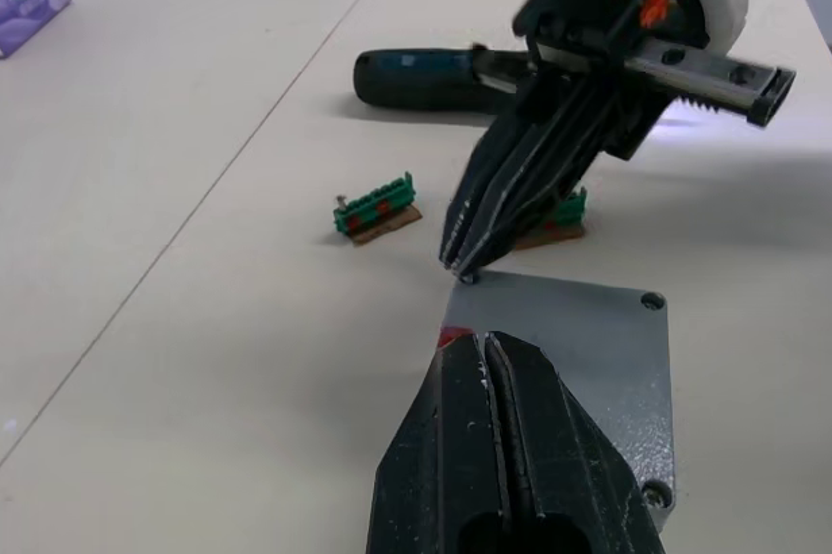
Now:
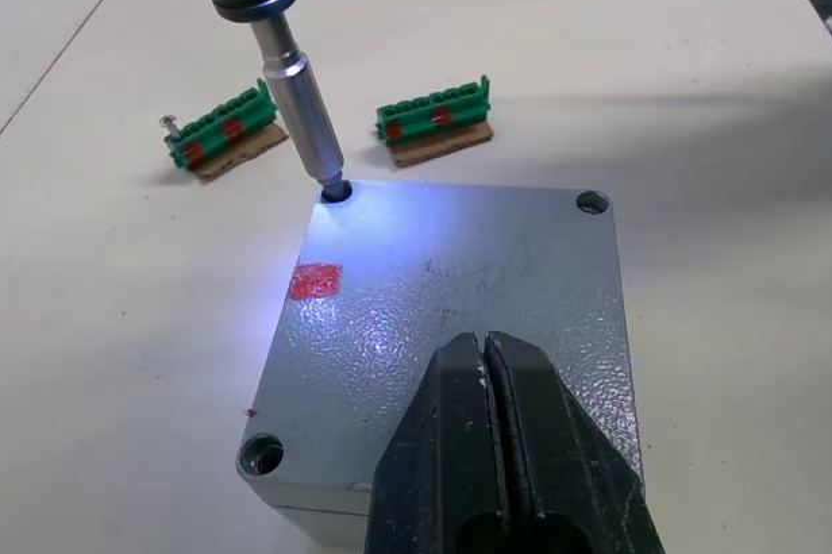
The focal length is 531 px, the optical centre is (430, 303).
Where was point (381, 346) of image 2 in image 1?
hidden
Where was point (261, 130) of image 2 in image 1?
[402, 209]
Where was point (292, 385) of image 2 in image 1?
hidden
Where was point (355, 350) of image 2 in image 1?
hidden
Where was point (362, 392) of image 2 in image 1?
hidden
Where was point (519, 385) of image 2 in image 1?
on the gripper
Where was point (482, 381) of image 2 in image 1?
on the gripper
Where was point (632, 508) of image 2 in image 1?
on the gripper
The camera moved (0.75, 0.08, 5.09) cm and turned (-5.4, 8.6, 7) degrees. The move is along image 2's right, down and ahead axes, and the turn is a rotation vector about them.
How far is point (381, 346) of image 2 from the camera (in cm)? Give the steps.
In image 1: hidden, so can't triangulate
Depth by eye ≈ 10.7 cm
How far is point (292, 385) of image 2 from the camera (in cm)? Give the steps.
In image 1: hidden, so can't triangulate
Depth by eye ≈ 10.2 cm
